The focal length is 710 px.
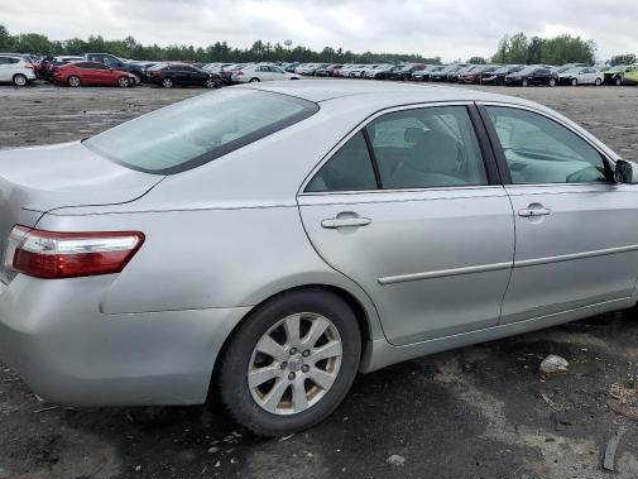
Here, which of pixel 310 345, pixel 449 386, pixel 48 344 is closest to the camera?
pixel 48 344

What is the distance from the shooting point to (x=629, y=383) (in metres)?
3.96

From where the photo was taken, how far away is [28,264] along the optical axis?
2786mm

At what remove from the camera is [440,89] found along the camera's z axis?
4.10 meters

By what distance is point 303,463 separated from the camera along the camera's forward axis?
124 inches

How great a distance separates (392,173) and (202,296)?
1202 mm

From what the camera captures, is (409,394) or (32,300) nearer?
(32,300)

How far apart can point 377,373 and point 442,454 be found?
35.6 inches

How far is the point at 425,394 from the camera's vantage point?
3.78 m

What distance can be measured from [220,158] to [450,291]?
1364 millimetres

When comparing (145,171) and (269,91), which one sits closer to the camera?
(145,171)

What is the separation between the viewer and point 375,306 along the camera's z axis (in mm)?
3386

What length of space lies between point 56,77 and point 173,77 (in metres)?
5.96

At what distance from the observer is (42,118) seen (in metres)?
18.8

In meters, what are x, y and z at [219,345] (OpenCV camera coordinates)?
(-0.42, 0.45, 2.98)

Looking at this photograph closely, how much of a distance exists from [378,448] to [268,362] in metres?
0.66

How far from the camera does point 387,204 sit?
341cm

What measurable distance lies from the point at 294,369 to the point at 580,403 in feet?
5.26

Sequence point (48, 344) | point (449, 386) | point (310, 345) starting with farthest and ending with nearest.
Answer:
1. point (449, 386)
2. point (310, 345)
3. point (48, 344)

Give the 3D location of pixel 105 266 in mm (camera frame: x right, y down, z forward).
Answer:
(-822, 103, 2753)

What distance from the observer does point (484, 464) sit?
3127 mm

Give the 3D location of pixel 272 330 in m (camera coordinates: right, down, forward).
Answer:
(-0.21, 0.40, 3.14)

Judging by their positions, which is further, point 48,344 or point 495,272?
point 495,272
